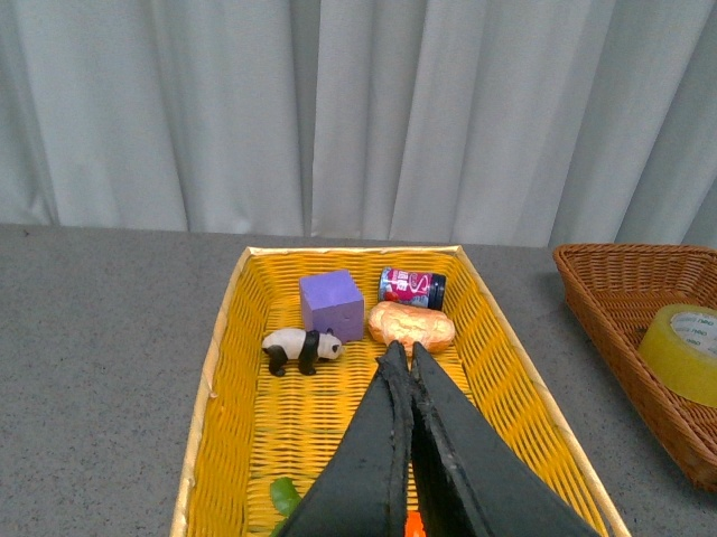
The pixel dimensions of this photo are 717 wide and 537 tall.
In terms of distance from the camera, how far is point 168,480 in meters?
0.36

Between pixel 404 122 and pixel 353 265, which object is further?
pixel 404 122

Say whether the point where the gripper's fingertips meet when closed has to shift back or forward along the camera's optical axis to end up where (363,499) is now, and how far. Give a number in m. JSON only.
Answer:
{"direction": "back", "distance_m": 0.043}

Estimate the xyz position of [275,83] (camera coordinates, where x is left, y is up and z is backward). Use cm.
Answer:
(10.9, 25.3, -58.4)

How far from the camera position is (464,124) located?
0.61 metres

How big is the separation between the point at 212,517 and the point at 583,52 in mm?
658

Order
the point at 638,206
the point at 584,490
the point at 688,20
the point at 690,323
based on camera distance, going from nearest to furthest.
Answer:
the point at 584,490 → the point at 690,323 → the point at 688,20 → the point at 638,206

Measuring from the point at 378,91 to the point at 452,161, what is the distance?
143 millimetres

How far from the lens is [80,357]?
18.61 inches

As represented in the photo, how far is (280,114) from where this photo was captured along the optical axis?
0.61 metres

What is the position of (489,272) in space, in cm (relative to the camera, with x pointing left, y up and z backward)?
(-19.3, 0.5, -66.0)

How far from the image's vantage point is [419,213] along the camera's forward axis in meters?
0.69

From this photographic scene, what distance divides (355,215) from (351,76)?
20.6cm

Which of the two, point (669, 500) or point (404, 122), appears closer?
point (669, 500)

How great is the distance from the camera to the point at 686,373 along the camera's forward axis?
1.461 ft

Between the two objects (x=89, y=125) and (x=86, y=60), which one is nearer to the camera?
(x=86, y=60)

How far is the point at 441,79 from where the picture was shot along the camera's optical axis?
57.3 cm

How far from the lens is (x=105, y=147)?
628 millimetres

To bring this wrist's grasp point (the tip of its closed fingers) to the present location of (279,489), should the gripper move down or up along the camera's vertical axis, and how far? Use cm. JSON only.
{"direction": "down", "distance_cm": 14.1}

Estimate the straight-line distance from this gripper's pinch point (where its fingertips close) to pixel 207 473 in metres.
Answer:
0.26

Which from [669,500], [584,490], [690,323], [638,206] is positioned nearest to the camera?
[584,490]

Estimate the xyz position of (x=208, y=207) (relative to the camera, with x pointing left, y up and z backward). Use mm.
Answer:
(234, 107, -701)

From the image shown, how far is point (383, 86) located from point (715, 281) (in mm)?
514

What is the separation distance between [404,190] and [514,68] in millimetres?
215

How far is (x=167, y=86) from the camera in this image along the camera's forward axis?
60.3cm

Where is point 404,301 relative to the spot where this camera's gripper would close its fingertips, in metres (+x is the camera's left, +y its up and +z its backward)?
(-0.045, -0.012, -0.427)

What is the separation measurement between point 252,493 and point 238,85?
49.0 cm
